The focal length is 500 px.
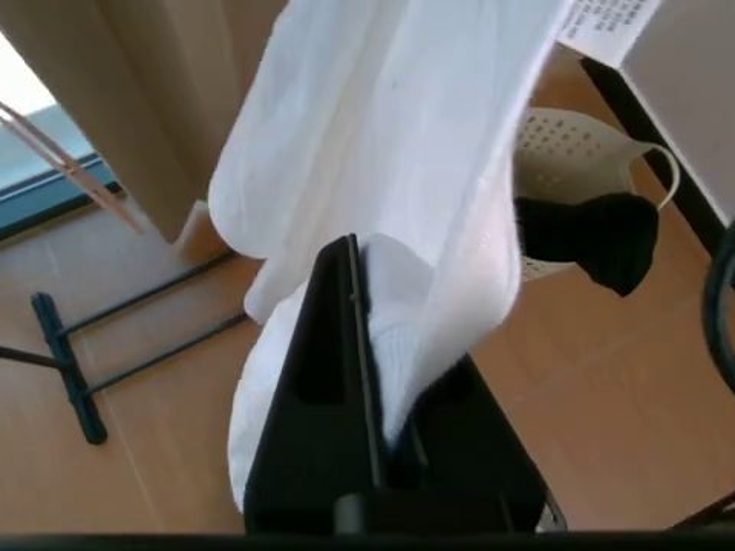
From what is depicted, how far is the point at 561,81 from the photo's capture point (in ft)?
5.399

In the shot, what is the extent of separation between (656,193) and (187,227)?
140.2cm

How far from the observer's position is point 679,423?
56.05 inches

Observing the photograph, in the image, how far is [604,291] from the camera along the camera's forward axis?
1488 millimetres

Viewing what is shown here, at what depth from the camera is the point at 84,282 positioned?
1.263m

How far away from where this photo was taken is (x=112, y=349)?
1.236 m

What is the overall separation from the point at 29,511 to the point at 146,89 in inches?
39.99

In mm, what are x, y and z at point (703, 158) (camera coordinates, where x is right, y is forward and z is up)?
(935, 1482, 328)

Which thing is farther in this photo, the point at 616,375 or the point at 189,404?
the point at 616,375

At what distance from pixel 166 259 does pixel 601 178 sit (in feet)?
3.709

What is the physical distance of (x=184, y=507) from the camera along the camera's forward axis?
117.7cm

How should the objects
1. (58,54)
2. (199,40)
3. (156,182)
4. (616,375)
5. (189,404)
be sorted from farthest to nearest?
(616,375), (189,404), (156,182), (199,40), (58,54)

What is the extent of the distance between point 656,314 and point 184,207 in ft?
4.400

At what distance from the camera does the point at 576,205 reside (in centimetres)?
125.4

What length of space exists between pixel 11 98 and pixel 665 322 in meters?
1.741

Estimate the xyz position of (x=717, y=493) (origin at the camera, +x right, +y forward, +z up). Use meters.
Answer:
(0.912, 1.388, -0.573)

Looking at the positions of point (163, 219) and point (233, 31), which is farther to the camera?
point (163, 219)

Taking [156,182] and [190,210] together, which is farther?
[190,210]

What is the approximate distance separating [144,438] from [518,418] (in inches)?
37.78

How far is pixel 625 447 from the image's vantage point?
1384mm

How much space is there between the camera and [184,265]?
1318 mm

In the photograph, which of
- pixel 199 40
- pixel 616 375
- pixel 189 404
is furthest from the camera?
pixel 616 375

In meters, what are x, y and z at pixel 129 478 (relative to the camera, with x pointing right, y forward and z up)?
(-0.580, 1.172, -0.495)
